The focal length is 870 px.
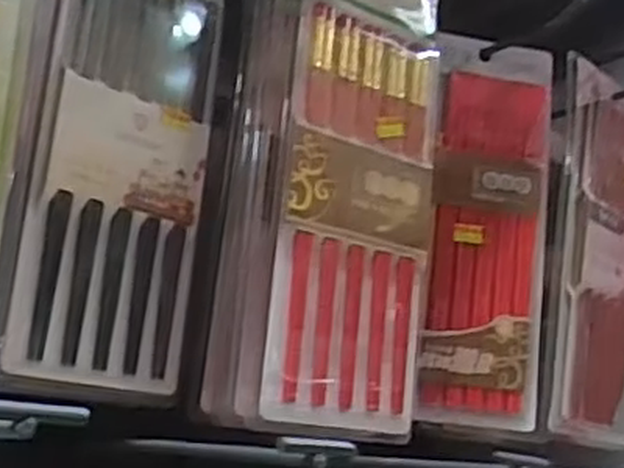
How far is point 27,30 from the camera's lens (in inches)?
17.03

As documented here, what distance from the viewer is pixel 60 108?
1.539 ft

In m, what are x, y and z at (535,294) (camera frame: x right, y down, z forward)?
(0.160, 0.043, 0.625)

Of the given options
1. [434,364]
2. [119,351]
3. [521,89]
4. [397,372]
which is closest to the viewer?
[119,351]

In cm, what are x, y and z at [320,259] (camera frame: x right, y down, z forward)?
(0.5, 1.5, 51.3)

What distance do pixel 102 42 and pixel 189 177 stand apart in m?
0.093

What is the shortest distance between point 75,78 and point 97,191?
0.206 feet

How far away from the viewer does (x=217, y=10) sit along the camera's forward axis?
56.0cm

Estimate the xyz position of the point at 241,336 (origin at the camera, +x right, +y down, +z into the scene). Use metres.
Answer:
(-0.041, 0.059, 0.503)

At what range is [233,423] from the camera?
19.16 inches

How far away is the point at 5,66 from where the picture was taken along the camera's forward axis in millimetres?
423

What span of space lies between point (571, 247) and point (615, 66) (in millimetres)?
204

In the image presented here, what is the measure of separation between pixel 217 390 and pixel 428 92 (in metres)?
0.248

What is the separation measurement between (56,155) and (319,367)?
0.618 feet

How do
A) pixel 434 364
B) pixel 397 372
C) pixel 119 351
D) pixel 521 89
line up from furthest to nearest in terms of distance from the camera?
pixel 521 89 > pixel 434 364 > pixel 397 372 > pixel 119 351

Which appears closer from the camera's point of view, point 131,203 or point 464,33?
point 131,203

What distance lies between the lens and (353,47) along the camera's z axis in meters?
0.558

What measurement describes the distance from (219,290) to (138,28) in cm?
16.5

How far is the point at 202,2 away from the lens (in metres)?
0.552

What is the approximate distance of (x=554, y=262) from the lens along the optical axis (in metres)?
0.644

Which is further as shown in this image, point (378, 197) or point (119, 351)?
point (378, 197)

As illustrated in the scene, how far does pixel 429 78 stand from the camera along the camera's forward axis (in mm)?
606

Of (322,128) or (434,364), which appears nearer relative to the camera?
(322,128)
